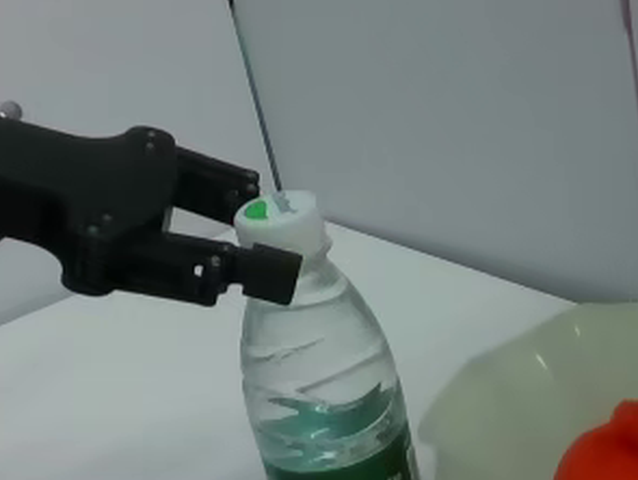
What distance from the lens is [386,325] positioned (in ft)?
2.648

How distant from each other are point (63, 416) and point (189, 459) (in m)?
0.121

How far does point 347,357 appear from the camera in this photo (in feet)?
1.579

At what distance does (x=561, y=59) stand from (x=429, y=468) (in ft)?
0.837

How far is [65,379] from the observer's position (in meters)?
0.842

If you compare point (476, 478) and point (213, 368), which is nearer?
point (476, 478)

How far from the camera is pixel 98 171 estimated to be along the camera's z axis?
466mm

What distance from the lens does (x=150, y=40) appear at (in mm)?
976

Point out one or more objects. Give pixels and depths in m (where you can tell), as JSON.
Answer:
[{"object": "bottle", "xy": [334, 465], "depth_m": 0.481}, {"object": "grip", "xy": [217, 238]}]

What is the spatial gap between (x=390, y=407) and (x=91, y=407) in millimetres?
342

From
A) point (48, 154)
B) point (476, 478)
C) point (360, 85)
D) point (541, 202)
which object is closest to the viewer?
point (48, 154)

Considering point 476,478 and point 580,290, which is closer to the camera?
point 476,478

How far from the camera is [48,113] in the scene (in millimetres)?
951

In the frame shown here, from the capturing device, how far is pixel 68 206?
454 mm

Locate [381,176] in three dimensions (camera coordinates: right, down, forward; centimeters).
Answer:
(4.4, -4.5, 92.4)

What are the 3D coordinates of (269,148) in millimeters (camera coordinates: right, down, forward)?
(-39, -73, 1041)

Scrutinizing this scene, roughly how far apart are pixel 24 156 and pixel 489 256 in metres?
0.444

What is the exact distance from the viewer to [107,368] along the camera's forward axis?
84.2 cm
